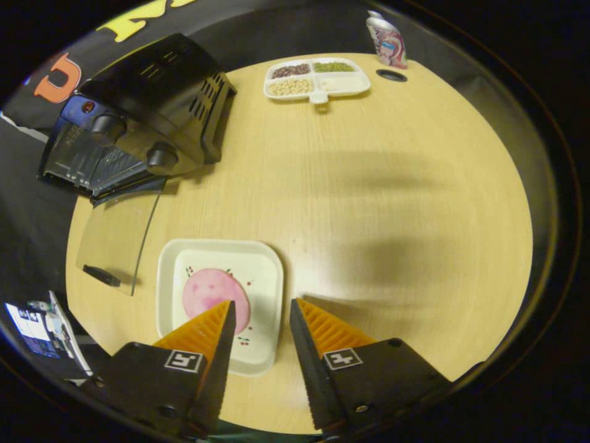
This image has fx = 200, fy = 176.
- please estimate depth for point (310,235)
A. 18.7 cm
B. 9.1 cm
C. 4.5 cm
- A
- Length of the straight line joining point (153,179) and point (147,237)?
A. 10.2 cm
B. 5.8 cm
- A
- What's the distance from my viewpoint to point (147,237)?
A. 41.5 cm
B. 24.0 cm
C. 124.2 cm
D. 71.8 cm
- B
